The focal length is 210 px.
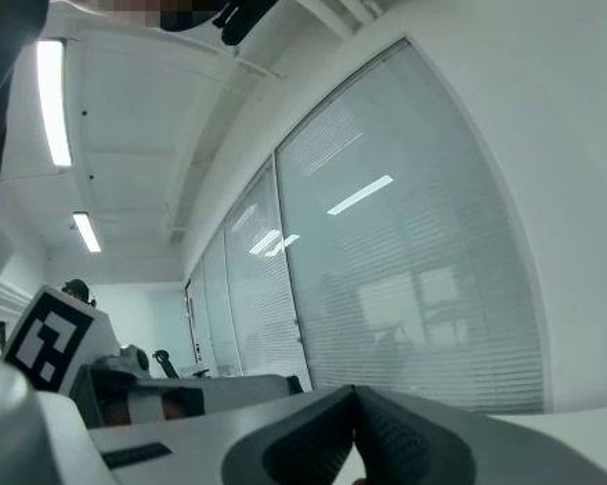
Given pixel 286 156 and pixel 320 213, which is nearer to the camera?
pixel 320 213

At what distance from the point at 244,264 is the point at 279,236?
57.0 cm

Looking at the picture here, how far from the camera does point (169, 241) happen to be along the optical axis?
4209 millimetres

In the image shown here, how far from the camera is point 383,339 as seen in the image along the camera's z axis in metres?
0.700

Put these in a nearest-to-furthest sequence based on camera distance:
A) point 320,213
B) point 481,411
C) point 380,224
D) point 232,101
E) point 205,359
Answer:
point 481,411
point 380,224
point 320,213
point 232,101
point 205,359

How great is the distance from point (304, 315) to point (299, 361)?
0.929ft

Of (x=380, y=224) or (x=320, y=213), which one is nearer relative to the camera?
(x=380, y=224)

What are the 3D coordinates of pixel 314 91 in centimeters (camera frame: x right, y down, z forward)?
(2.5, -96.3, 124.6)

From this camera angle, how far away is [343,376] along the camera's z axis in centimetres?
82.7

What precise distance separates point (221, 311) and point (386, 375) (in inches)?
75.74

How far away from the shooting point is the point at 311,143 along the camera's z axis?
120.3 centimetres

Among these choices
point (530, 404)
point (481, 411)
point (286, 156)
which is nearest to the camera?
point (530, 404)

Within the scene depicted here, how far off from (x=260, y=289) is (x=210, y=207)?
1664 mm

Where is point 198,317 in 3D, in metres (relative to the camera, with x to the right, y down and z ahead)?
(-1.686, 1.093, 3.115)

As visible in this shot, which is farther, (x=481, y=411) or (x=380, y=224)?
(x=380, y=224)

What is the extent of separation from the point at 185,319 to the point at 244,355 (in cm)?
301.2

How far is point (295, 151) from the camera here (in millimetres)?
1324

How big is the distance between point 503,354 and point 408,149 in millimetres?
791

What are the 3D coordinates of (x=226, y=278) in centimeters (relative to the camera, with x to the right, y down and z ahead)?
(-77.2, 33.5, 207.1)

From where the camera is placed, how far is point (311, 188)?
1143mm

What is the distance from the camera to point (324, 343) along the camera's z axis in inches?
37.21

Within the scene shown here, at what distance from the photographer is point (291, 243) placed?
123.0 centimetres

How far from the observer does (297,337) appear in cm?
110.0
